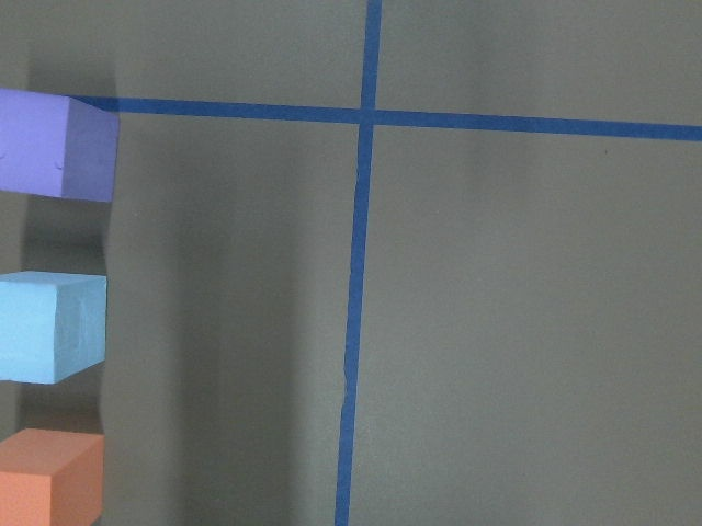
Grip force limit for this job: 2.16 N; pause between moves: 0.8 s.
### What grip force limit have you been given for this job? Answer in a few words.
2.16 N

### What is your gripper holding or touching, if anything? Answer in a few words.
Nothing that can be seen

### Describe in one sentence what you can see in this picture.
Three coloured blocks, purple, light blue and orange, sit in a column along the left edge of a grey surface marked with crossing blue lines.

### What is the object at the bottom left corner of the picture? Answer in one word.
Block

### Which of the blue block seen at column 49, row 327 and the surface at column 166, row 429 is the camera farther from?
The surface at column 166, row 429 is further.

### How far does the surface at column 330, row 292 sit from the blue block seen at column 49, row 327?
Close to 18 cm.

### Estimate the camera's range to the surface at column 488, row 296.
Roughly 35 cm.

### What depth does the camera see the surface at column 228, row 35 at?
Looks like 35 cm.

